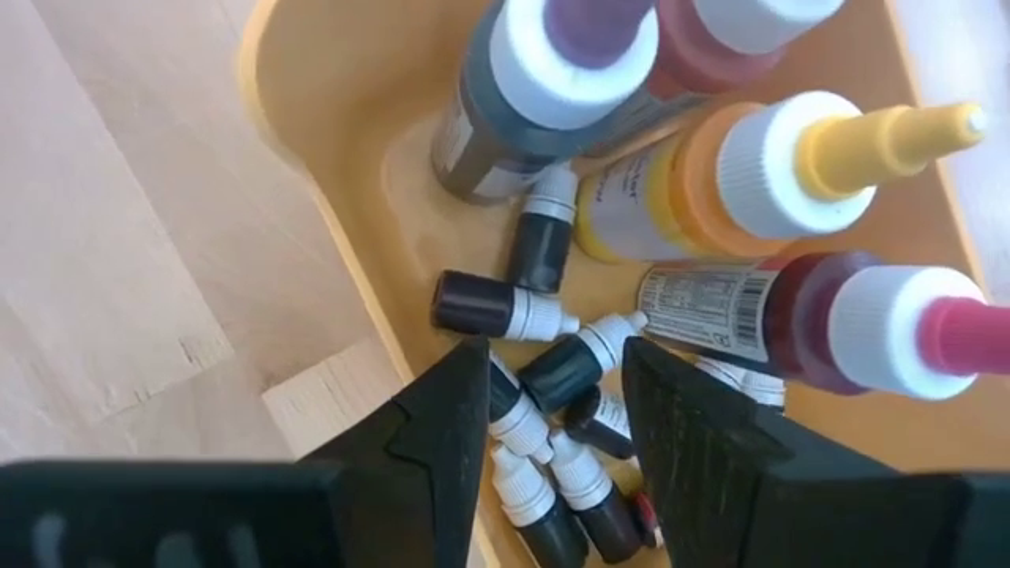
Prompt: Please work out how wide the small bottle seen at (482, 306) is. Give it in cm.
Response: 1.7 cm

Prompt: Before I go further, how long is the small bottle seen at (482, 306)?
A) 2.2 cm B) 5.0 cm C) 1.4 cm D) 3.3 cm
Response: B)

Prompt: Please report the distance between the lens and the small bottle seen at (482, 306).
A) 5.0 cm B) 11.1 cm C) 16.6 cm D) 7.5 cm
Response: C)

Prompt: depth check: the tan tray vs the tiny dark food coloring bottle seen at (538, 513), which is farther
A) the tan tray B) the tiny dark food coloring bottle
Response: B)

